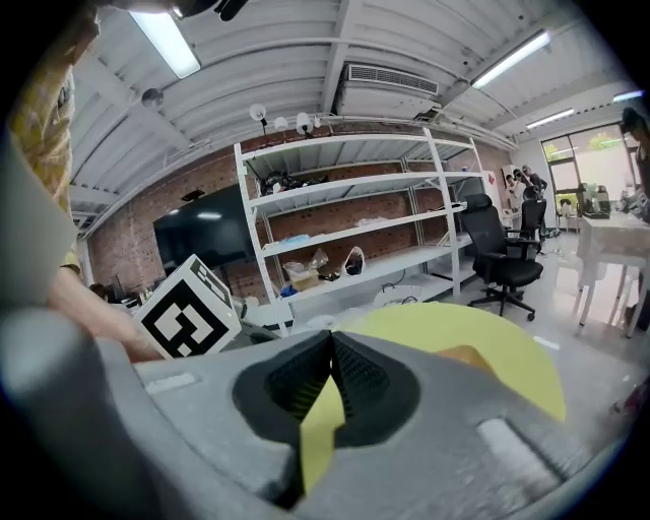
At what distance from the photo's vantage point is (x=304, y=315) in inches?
69.19

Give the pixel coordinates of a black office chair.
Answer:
(508,254)

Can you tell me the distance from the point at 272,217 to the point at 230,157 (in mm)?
1042

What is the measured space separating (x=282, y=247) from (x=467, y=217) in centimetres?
176.2

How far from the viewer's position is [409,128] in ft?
6.355

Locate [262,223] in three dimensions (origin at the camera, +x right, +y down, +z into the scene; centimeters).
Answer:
(-79.2, -38.0, 175.6)

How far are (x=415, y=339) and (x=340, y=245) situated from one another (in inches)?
64.79

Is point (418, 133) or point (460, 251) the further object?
point (460, 251)

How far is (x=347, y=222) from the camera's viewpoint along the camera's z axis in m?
1.927

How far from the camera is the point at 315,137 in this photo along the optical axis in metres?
1.756

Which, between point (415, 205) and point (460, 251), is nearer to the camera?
point (415, 205)

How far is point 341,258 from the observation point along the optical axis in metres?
1.973

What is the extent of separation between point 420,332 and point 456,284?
1758 millimetres

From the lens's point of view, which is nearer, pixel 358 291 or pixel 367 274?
pixel 367 274

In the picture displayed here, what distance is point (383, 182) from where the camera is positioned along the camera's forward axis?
4.514 feet

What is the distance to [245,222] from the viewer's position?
132.7cm

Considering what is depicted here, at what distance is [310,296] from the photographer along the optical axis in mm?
1265

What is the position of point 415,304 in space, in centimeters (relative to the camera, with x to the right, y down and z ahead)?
(32.9, 18.3, 51.9)
